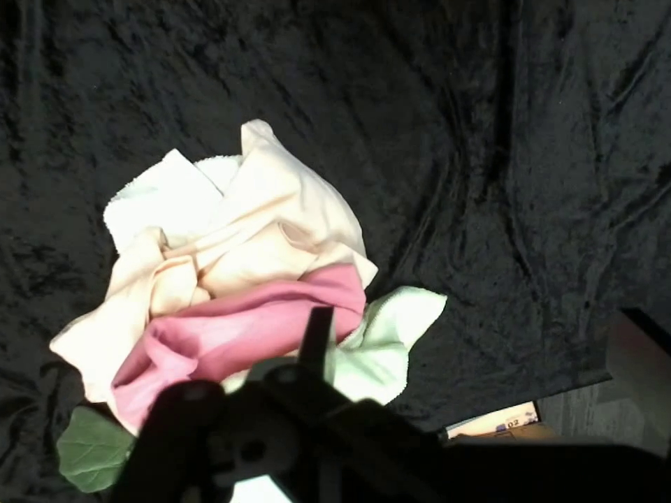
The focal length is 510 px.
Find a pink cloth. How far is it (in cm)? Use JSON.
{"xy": [203, 343], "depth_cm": 37.3}
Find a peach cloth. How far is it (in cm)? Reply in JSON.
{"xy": [280, 228], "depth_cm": 40.2}
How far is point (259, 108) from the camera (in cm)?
43.8
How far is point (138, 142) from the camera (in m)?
0.43
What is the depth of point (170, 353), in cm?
33.8
